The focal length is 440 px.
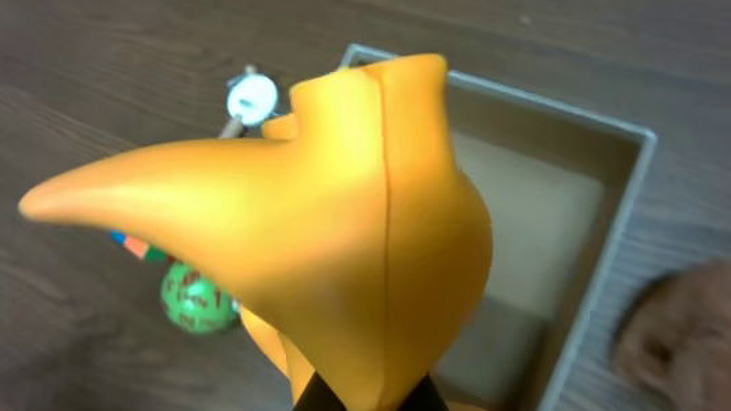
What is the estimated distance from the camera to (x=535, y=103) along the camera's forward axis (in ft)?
0.85

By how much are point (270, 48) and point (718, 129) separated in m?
0.38

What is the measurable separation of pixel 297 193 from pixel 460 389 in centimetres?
30.1

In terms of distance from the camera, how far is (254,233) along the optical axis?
0.215 feet

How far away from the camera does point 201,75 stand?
0.45m

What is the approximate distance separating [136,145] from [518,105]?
38.1cm

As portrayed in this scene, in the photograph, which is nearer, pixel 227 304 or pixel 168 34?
pixel 227 304

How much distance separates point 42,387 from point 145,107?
294mm

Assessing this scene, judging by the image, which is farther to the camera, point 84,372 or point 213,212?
point 84,372

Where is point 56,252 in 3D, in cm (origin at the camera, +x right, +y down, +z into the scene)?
(-32.1, 4.9, 45.6)

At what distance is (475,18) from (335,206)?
37.1cm

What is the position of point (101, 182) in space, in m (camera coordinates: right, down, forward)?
(-0.044, -0.004, 0.073)

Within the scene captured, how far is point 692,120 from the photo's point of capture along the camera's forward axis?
317mm

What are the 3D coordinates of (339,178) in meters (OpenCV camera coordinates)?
(-0.004, -0.004, 0.064)

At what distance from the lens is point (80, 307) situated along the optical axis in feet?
1.42

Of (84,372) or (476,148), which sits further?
(84,372)

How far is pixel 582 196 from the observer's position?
1.066 feet

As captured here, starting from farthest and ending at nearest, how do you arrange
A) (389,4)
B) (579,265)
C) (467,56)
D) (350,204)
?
(389,4)
(467,56)
(579,265)
(350,204)

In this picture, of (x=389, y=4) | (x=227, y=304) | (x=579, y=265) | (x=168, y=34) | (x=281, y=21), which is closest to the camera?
(x=579, y=265)

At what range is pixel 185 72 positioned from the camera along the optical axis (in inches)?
18.08

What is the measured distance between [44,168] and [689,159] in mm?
615

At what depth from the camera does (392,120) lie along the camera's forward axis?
0.07 meters

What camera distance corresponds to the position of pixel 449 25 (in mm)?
387
